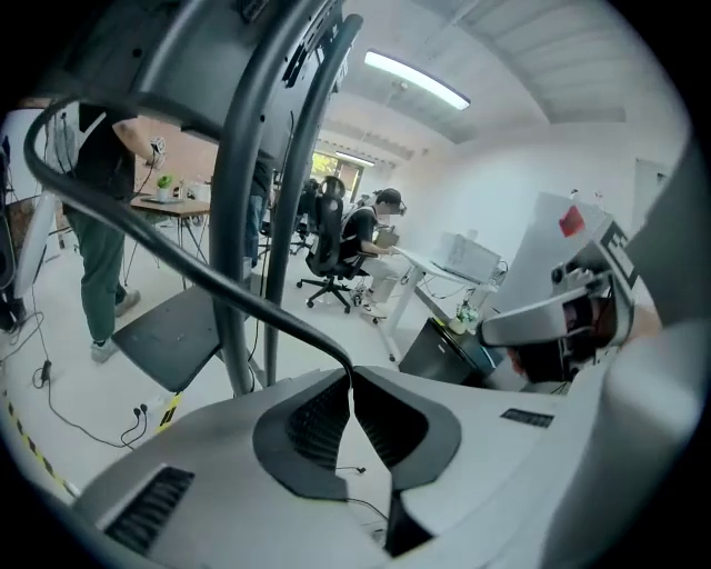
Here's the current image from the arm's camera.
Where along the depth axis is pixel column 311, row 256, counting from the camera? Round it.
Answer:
154cm
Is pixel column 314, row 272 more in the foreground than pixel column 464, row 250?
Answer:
no
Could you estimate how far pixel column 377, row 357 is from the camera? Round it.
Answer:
126cm
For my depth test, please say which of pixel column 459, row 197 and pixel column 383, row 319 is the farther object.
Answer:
pixel column 459, row 197
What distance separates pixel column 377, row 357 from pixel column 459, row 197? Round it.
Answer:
270cm
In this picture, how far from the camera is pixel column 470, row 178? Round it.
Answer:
206cm
